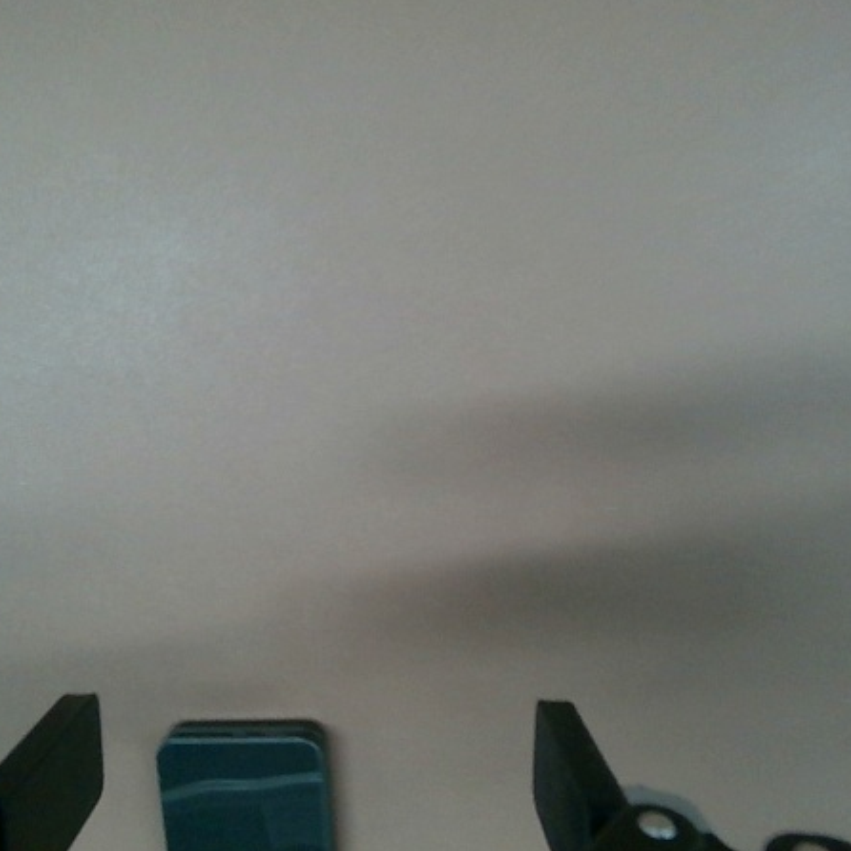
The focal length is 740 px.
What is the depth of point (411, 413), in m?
0.301
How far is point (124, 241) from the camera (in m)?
0.299
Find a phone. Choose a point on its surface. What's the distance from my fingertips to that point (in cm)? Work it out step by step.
Where the fingertips would meet: at (324, 718), depth ≈ 16.4 cm
Phone: at (243, 813), depth ≈ 31.5 cm
Ahead = object depth - fingertip depth = 31.5 - 16.4 = 15.1 cm
Right of the fingertips ≈ -4.5 cm
Down from the fingertips ≈ 9.7 cm
Total distance = sqrt(ahead^2 + right^2 + down^2) = sqrt(15.1^2 + (-4.5)^2 + 9.7^2) = 18.5 cm
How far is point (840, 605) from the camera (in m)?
0.300
